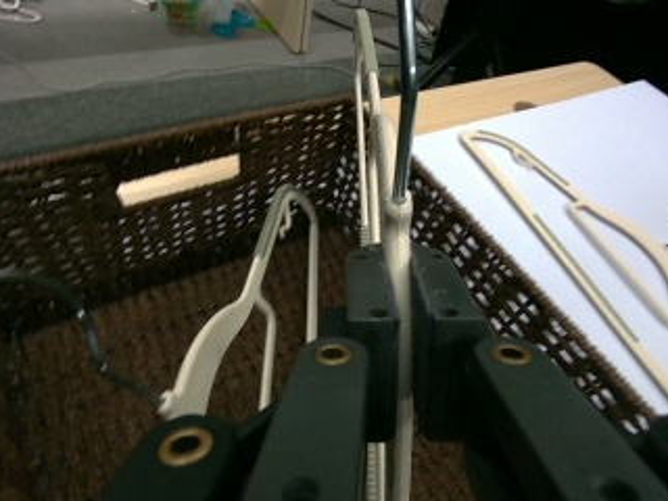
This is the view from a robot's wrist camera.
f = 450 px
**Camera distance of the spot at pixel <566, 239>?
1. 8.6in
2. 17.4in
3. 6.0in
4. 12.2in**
2

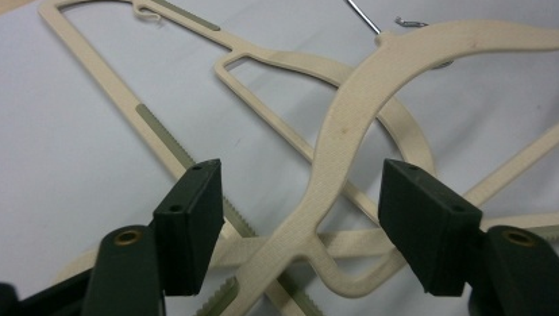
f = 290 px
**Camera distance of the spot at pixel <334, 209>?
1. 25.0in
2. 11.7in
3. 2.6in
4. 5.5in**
4

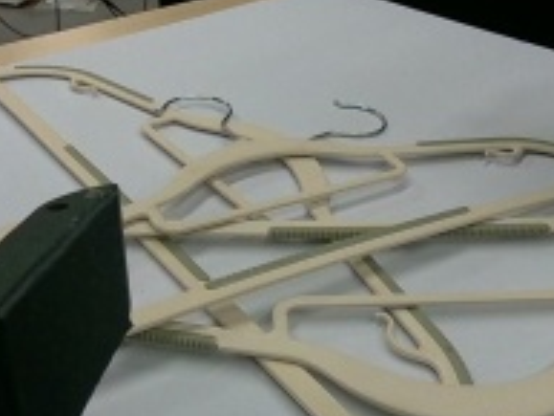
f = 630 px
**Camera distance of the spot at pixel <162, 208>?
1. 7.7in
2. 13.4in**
2

